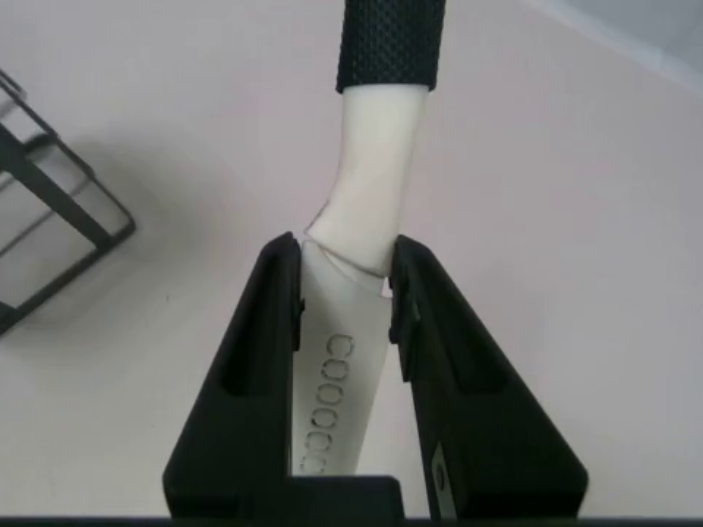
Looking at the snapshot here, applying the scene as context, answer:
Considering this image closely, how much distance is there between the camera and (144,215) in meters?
0.303

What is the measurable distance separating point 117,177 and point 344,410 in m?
0.257

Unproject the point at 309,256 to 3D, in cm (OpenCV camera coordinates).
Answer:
(-1.1, -0.2, 11.9)

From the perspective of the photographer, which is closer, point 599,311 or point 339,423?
point 339,423

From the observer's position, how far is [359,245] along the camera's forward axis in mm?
118

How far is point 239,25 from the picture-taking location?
360 mm

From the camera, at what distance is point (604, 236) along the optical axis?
0.333 m

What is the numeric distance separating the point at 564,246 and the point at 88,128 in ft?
1.117

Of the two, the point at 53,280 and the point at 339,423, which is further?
the point at 53,280

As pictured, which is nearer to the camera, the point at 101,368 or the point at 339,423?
the point at 339,423

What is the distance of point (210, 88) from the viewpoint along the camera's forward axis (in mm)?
339

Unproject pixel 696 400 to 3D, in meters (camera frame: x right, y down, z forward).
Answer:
(0.201, 0.081, 0.295)

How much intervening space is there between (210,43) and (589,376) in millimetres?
347

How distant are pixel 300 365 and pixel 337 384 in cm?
1.2

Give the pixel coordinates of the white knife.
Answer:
[366,176]

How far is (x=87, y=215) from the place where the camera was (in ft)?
0.910

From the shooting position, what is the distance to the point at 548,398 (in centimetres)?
28.3

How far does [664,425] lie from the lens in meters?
0.287
